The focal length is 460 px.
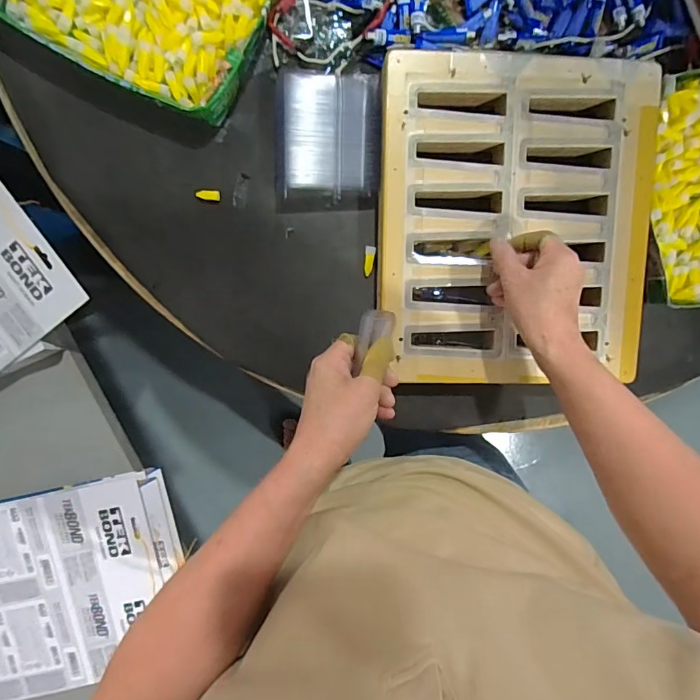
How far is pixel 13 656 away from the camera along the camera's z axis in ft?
1.729

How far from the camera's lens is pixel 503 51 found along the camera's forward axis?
0.468m

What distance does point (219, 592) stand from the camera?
1.088 feet

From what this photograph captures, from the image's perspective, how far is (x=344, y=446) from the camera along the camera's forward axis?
1.203 feet

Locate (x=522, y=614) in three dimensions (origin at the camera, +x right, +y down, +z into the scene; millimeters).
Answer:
(88, 135, 233)

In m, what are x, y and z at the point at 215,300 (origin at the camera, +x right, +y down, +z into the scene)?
(-0.152, -0.055, 0.513)

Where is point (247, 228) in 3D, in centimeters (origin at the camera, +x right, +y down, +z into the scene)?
(-11.3, -13.4, 50.3)

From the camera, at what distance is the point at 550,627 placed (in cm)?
22.4

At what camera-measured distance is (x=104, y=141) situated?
483 mm

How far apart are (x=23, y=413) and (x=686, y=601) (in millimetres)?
660

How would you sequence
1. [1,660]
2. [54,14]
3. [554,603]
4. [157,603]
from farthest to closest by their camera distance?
[1,660]
[54,14]
[157,603]
[554,603]

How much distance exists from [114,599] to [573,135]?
73.3cm

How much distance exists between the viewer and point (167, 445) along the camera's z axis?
4.324 feet

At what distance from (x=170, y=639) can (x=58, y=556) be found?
295mm

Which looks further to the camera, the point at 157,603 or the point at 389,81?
the point at 389,81

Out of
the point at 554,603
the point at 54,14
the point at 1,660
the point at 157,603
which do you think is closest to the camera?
the point at 554,603

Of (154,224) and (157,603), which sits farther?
(154,224)

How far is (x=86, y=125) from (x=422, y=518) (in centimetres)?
51.1

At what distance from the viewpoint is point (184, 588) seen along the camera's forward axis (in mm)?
333

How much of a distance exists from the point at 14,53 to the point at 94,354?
89.2 cm

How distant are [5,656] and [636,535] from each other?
67.5cm

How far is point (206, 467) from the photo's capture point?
1.341 metres

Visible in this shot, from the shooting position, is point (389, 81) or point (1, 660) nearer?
point (389, 81)
